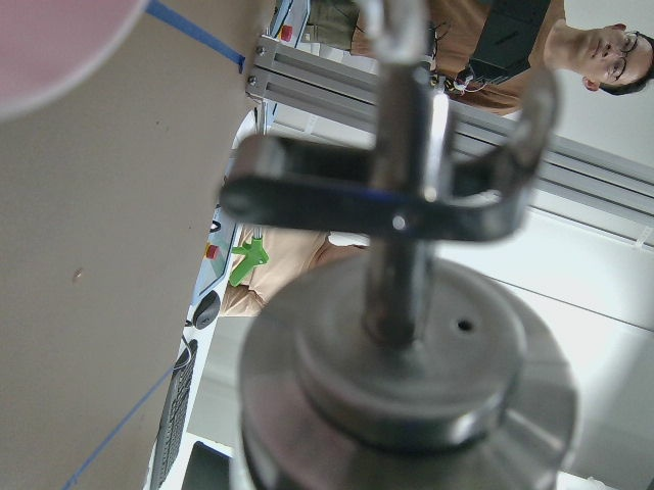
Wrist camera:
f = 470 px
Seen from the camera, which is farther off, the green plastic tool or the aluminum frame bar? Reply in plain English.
The green plastic tool is more distant.

